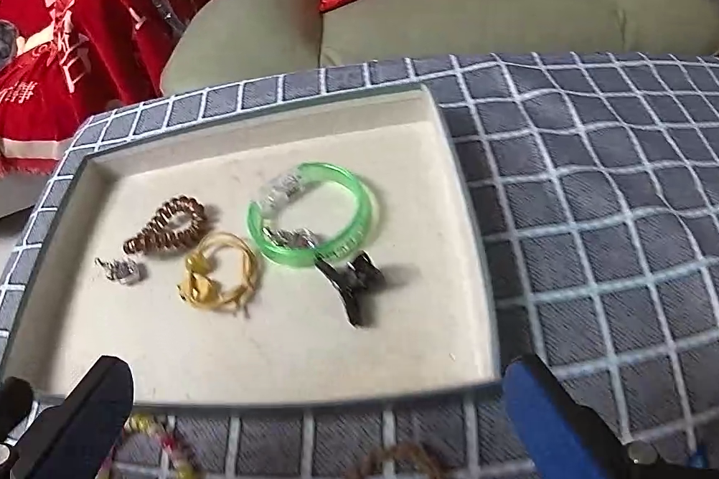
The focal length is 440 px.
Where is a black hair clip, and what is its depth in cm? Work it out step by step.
Position in the image: (358, 277)
Endpoints: (338, 292), (377, 269)
Size in the image = √((377 − 338)² + (292 − 269)²) = 45 px
Physical size ≈ 2.4 cm
Depth = focal length × physical size / size in the image = 440 × 2.4 / 45 = 23.5 cm
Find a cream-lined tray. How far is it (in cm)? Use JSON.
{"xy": [294, 348], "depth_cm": 22.7}
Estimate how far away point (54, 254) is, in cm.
29.4
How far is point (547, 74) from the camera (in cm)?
31.9
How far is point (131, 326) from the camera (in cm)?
26.0
